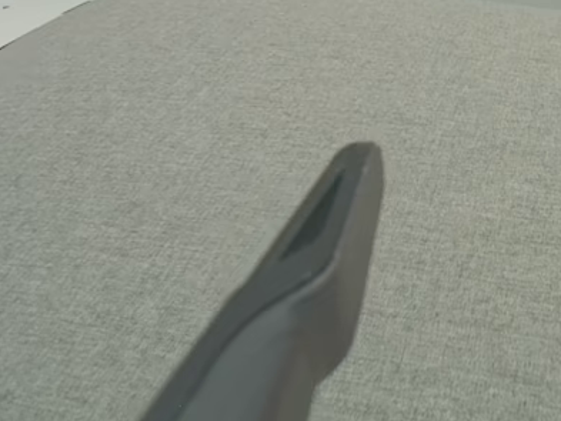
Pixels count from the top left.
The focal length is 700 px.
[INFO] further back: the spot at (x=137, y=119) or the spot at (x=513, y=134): The spot at (x=137, y=119).
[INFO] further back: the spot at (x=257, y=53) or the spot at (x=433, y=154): The spot at (x=257, y=53).
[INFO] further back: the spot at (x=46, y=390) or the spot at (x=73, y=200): The spot at (x=73, y=200).
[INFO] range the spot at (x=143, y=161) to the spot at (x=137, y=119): 36 millimeters.
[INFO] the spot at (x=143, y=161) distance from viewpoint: 316 millimeters.
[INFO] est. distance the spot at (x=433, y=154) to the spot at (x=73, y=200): 141 millimeters.
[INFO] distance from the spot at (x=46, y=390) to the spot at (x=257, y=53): 198 millimeters.
